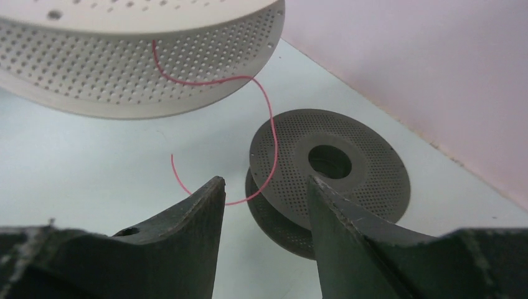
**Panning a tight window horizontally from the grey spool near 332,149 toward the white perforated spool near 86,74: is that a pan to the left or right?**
left

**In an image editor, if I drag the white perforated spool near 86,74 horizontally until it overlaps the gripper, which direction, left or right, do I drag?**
right

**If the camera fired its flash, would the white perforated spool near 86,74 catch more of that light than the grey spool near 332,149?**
yes

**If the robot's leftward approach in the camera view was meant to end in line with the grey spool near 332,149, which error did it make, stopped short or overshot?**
overshot

